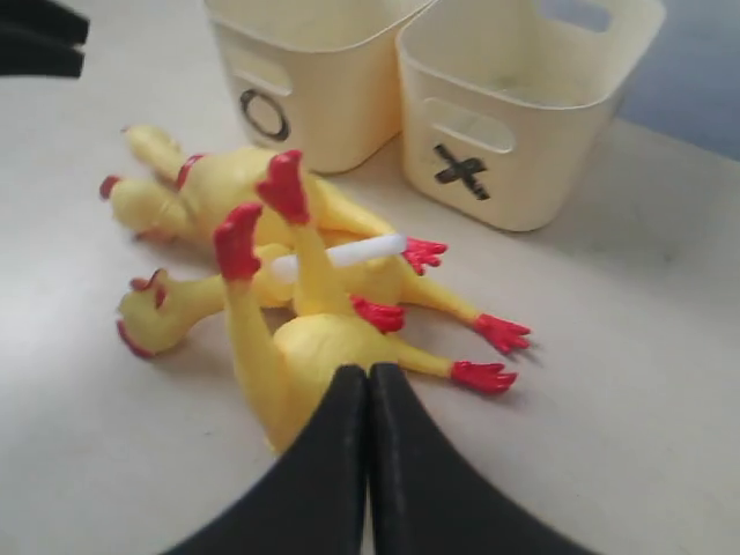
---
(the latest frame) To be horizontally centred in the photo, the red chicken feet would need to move left.
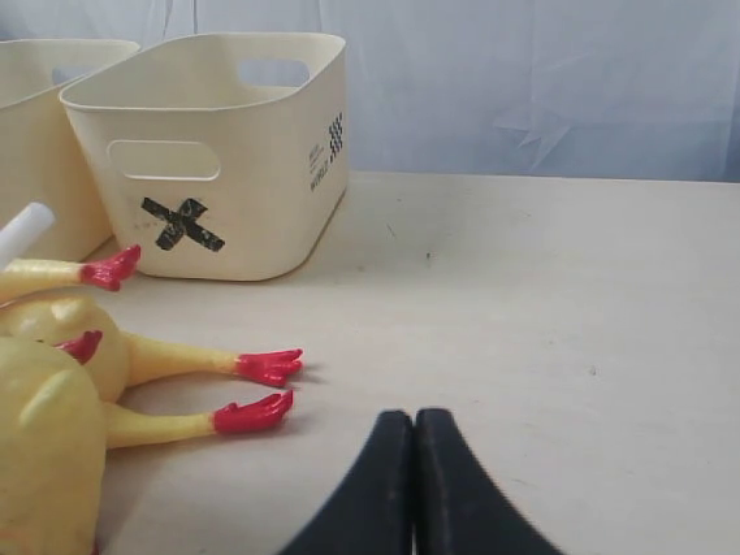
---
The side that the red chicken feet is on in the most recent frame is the left.
